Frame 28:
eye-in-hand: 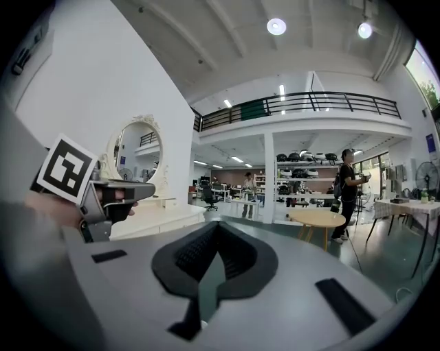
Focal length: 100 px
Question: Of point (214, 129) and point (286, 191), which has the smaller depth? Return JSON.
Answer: {"value": "point (286, 191)"}

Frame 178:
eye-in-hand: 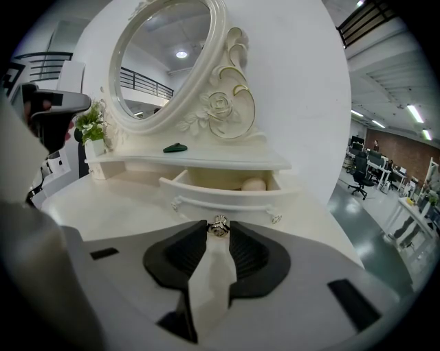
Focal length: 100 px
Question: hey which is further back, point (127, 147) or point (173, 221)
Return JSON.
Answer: {"value": "point (127, 147)"}

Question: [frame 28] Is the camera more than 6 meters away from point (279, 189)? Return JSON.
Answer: {"value": false}

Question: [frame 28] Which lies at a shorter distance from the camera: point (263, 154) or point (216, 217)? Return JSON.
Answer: {"value": "point (216, 217)"}

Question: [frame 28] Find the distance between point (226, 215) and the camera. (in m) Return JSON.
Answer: {"value_m": 3.38}

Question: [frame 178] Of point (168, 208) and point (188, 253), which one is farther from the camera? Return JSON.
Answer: {"value": "point (168, 208)"}

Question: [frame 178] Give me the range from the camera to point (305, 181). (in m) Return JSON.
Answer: {"value_m": 0.28}

